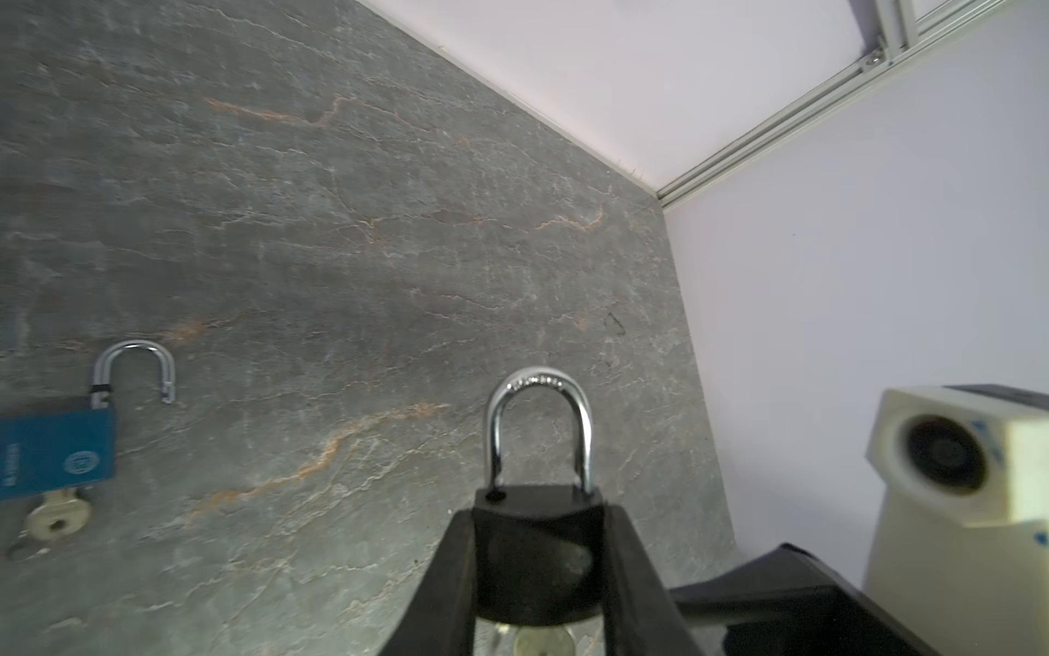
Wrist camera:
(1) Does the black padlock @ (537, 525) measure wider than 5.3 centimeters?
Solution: no
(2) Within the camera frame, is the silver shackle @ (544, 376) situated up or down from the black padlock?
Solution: up
